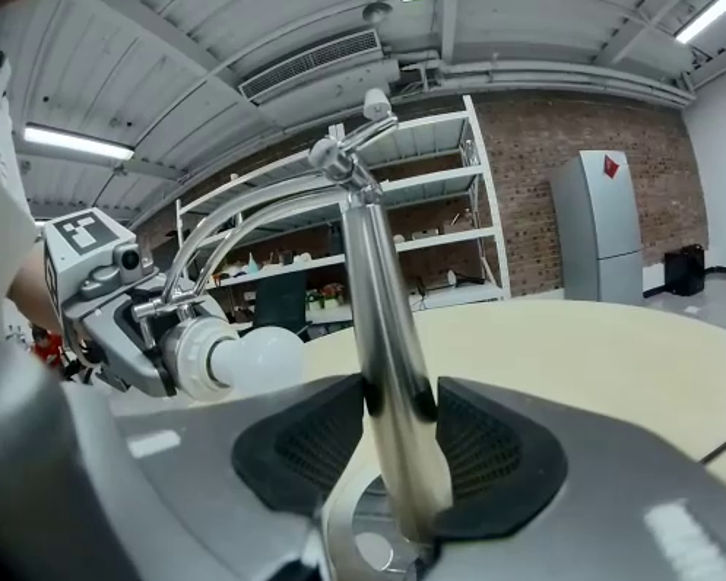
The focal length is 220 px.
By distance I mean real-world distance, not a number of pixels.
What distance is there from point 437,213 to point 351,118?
134.4 centimetres

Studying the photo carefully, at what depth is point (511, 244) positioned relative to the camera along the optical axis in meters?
1.691

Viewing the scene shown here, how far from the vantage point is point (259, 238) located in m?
2.346

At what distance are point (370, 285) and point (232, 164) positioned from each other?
3.270 m

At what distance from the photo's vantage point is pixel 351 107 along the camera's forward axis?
1743 mm

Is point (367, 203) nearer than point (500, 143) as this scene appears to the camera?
Yes

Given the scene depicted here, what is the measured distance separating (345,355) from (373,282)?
19.39 inches

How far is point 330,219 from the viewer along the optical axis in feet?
6.918

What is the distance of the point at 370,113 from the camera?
132.7 centimetres

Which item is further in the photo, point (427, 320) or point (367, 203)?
point (427, 320)

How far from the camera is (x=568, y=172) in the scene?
43.80 inches

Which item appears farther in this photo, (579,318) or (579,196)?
(579,196)

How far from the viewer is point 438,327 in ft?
1.934

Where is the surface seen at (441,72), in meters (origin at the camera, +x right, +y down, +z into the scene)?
(0.603, -1.868, 1.281)

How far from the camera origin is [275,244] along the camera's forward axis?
2.364 metres

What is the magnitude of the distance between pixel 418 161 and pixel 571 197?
138.2 centimetres

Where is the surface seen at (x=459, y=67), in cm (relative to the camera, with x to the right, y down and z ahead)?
(71.8, -182.6, 116.7)

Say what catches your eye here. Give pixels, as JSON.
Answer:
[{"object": "white bulb", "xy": [257, 359]}]
